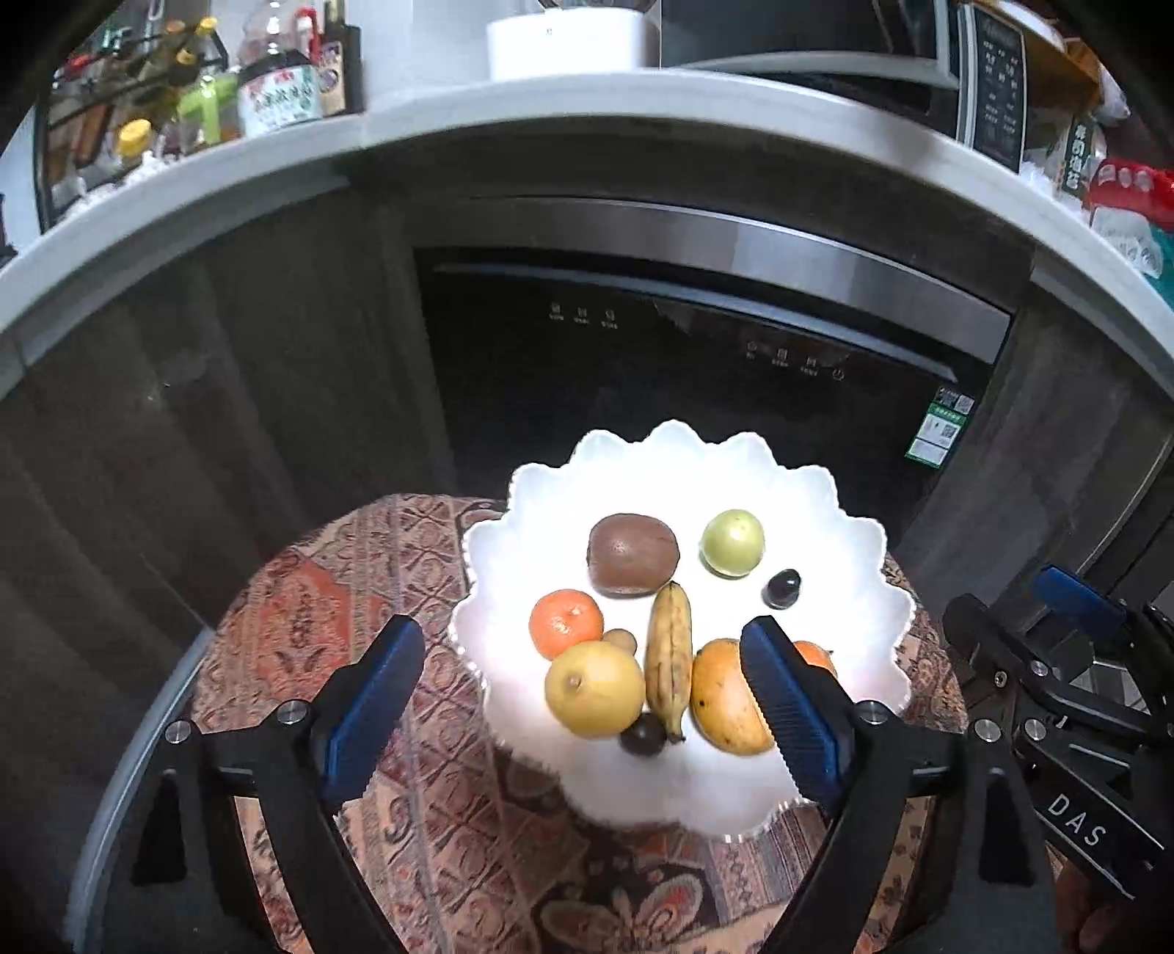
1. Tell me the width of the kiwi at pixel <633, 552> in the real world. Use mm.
Roughly 61 millimeters.
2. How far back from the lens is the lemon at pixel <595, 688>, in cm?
Roughly 20.7 centimeters.
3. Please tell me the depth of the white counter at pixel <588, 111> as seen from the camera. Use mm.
Roughly 244 millimeters.
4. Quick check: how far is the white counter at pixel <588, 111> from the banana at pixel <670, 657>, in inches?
Roughly 15.2 inches.
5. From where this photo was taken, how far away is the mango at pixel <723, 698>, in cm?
Roughly 22.7 centimeters.
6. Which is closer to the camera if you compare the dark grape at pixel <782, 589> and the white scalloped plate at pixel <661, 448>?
The dark grape.
